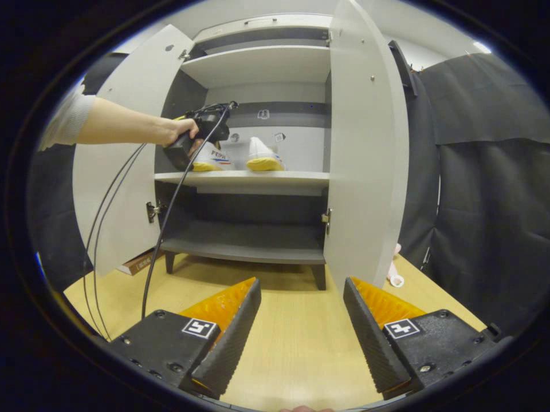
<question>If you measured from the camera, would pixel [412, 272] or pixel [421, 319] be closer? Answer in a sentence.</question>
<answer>The nearer one is pixel [421, 319].</answer>
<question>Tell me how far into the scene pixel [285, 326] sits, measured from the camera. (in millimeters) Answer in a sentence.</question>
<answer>I'd estimate 300 millimetres.</answer>
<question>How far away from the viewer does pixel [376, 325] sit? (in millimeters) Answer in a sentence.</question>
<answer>That's 65 millimetres.</answer>
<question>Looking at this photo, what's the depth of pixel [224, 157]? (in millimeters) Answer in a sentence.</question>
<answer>It's about 455 millimetres away.</answer>
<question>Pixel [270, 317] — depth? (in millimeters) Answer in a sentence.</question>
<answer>I'd say 329 millimetres.</answer>
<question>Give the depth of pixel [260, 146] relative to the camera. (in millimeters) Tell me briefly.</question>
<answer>Roughly 367 millimetres from the viewpoint.</answer>
